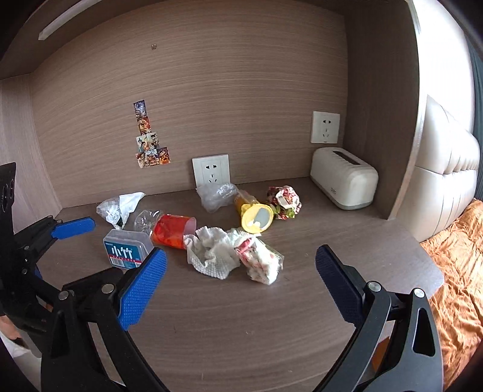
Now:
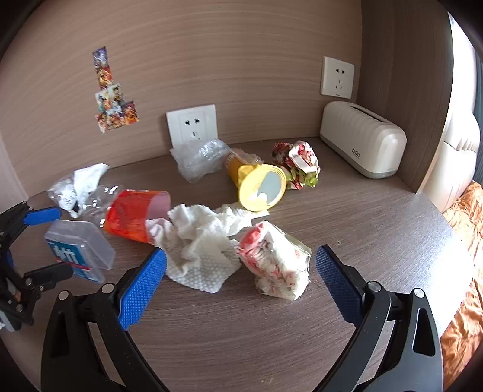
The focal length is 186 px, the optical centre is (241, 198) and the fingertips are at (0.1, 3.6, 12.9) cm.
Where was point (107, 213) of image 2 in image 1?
[154, 228]
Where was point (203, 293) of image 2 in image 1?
[216, 279]
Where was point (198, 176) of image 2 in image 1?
[215, 208]
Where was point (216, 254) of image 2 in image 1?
[226, 256]
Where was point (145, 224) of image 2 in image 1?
[182, 237]
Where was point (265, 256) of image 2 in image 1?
[252, 255]
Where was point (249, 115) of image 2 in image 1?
[253, 162]
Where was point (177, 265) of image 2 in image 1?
[201, 261]
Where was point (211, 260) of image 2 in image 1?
[222, 258]
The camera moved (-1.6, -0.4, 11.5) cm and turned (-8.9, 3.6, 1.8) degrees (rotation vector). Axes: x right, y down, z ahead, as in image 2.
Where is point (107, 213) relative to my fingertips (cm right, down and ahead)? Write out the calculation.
Same point in image 1: (154, 228)
Lens distortion: too large to triangulate
Depth by eye ~ 16.1 cm
Right of the camera ~ -14.3 cm
Down from the camera ~ 1.7 cm
Offset = (right, down, depth) - fingertips = (-14.3, 1.7, 16.1) - (0.1, 3.6, 12.9) = (-14.4, -1.9, 3.2) cm
If I closed now, would that point be between the fingertips? no
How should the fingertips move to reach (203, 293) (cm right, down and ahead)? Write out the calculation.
Same point in image 1: (216, 279)
Lens distortion: significant, but it mostly cancels in the depth
Without the rotation = (216, 279) rotated by (8.9, -3.6, -1.8) degrees = (208, 248)
Shift in y = 248 - 293 = -45 px
Pixels from centre = 248 - 198 = 50 px
Depth = (focal length * move down - pixels from centre * move ahead) / shift = (186 * (-0.4) - 50 * 11.5) / (-45) = (-74.4 - 575) / (-45) = -649.4 / (-45) = 14.4 cm
Right of the camera ~ -3.2 cm
Down from the camera ~ 8.3 cm
Offset = (right, down, depth) - fingertips = (-3.2, 8.3, 14.4) - (0.1, 3.6, 12.9) = (-3.3, 4.7, 1.5) cm
If I closed now, would that point be between the fingertips? no
